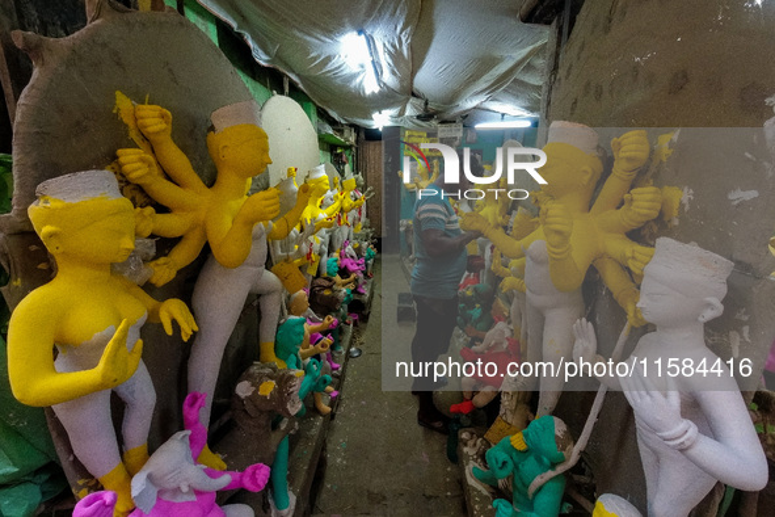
Tell which is farther away: the man standing in alley or the painted yellow figure @ column 220, row 230.
Answer:
The man standing in alley.
How far apart, point to point, are the painted yellow figure @ column 220, row 230 and the man standing in alley @ column 436, row 284?
Answer:
Around 1.68 m.
If I'm looking through this camera, how far away is the elephant head sculpture @ column 173, row 475?
Answer:
Around 1.14 m.
